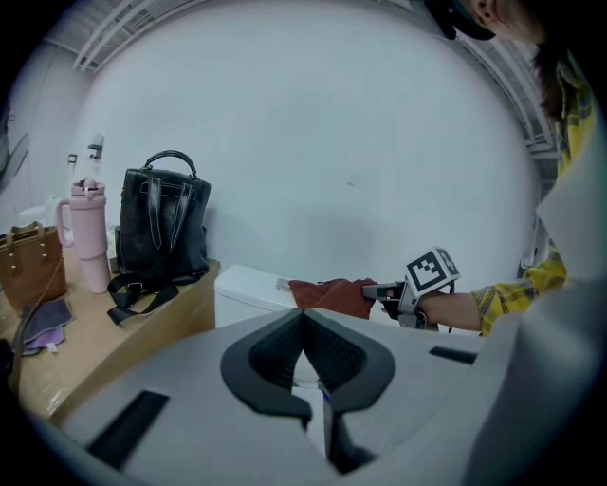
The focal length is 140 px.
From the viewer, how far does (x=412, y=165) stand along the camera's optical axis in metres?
0.434

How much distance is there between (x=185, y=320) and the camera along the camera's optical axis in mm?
325

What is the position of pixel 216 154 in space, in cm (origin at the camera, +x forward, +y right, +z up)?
(43.0, -31.4, 31.7)

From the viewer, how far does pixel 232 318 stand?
31.0cm

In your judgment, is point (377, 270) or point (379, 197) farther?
point (377, 270)

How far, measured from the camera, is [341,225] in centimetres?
47.8

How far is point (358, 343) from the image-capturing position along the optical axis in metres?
0.060

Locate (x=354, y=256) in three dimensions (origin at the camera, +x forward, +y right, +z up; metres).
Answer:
(0.499, 0.187, -0.057)

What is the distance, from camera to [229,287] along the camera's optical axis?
0.296 metres

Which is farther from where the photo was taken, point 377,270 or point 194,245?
point 377,270

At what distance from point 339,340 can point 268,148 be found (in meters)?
0.533

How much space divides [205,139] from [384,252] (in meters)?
0.813

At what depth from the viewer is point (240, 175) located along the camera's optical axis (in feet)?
1.467

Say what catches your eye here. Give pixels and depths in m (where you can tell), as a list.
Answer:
- brown handbag [33, 267]
- black bag [161, 228]
- toilet tank [248, 283]: 0.333 m
- pink tumbler [90, 236]

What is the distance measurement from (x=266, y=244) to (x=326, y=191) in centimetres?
27.6

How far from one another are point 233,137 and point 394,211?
0.641m

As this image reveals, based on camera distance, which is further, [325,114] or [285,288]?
[325,114]

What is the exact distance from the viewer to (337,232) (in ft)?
1.583
